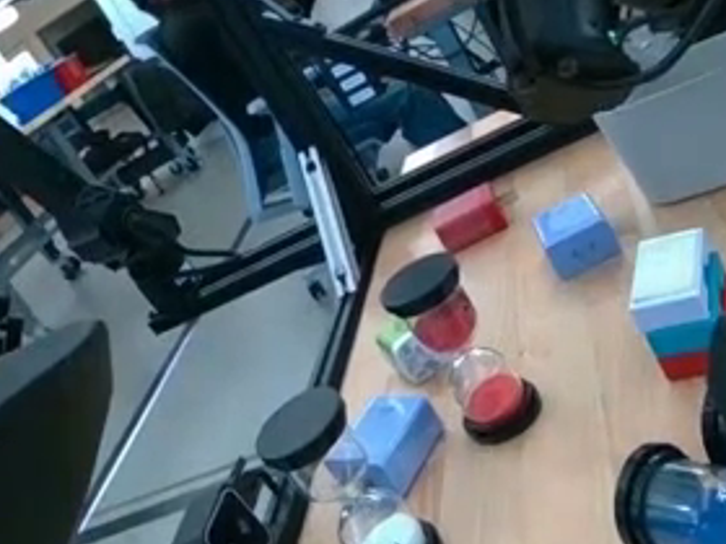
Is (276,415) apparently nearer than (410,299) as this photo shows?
Yes

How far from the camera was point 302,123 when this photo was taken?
77.8cm

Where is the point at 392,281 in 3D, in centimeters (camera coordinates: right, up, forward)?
(1.7, -0.4, 48.1)

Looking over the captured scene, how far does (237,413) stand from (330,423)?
221.9cm

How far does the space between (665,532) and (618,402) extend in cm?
12.4

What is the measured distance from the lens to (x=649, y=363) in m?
0.455

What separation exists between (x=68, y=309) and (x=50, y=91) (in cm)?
120.0

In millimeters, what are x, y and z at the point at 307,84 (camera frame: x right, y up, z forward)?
(-52, 174, 770)

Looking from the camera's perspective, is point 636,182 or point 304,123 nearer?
point 636,182

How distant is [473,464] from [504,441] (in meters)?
0.021

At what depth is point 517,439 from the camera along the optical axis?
463mm

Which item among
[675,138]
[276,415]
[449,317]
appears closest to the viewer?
[276,415]

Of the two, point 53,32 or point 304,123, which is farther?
point 53,32

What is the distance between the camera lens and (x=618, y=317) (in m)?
0.504

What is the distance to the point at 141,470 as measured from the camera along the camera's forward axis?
8.455ft

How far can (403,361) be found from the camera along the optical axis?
0.558 meters

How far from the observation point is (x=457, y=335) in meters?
0.456

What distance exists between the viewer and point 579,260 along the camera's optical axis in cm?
56.6

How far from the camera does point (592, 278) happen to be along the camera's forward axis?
55.4 cm

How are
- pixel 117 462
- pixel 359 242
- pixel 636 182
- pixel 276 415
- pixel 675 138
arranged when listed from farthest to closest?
pixel 117 462 > pixel 359 242 > pixel 636 182 > pixel 675 138 > pixel 276 415

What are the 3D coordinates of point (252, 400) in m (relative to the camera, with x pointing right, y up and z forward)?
(-0.334, -0.385, 2.577)

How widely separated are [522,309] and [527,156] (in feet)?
0.812

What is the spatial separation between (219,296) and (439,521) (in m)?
0.501
